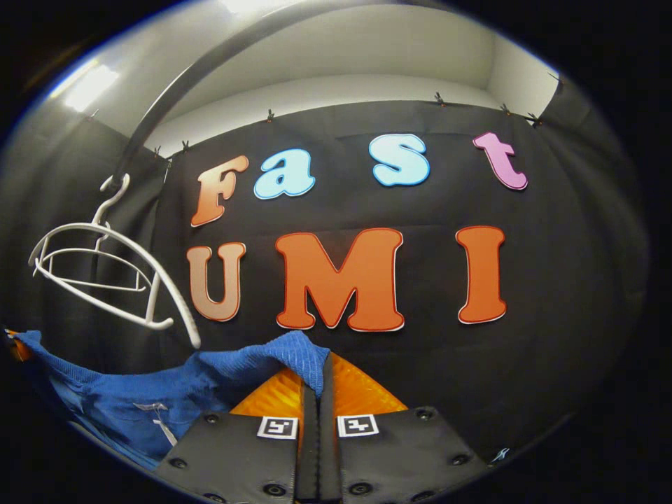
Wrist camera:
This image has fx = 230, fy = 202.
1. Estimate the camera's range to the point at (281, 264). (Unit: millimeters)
679 millimeters
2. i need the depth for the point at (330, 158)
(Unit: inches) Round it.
28 inches
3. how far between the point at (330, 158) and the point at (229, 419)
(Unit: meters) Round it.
0.80 meters
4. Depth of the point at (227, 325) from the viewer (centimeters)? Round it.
68 centimeters
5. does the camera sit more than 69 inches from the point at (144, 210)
no
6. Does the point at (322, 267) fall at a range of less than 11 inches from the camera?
no
